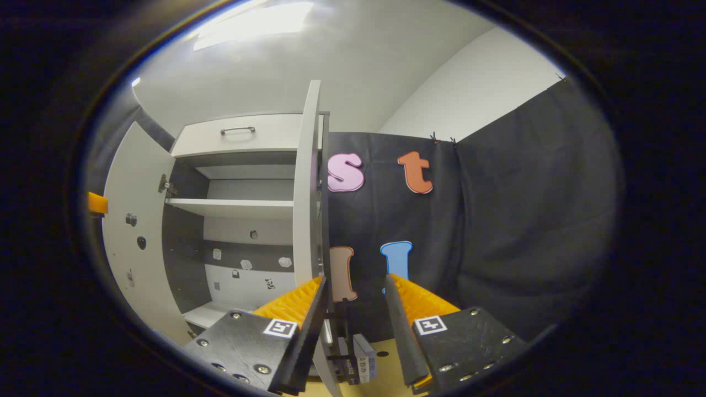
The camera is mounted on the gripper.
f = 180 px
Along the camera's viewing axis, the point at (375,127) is 85.6 inches out.
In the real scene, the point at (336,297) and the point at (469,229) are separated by 28.5 inches, point to point.
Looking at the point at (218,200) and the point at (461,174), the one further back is the point at (461,174).
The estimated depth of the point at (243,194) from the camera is 22.7 inches.
